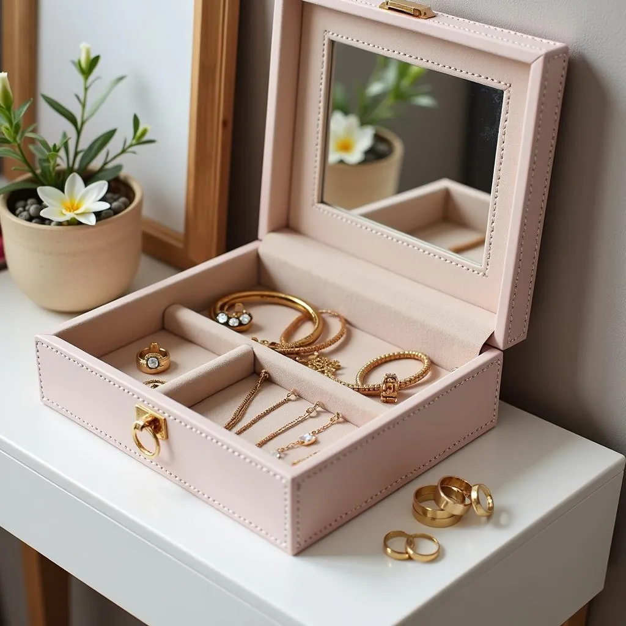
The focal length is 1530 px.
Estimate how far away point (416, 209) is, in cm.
78.8
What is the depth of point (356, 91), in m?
0.781
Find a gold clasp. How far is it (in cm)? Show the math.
Position in the image: (150, 427)
Endpoints: (144, 406), (154, 456)
Span in pixels = sqrt((154 - 144)^2 + (456 - 406)^2) = 51 px
Real span ≈ 2.4 cm
Distance = focal length * real span / span in pixels = 1530 * 2.4 / 51 = 72.0 cm
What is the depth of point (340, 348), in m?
0.792
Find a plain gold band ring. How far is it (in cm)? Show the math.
Position in the image: (435, 513)
Endpoints: (413, 504), (461, 516)
Span in pixels = sqrt((461 - 413)^2 + (516 - 504)^2) = 49 px
Real span ≈ 2.3 cm
Distance = focal length * real span / span in pixels = 1530 * 2.3 / 49 = 71.8 cm
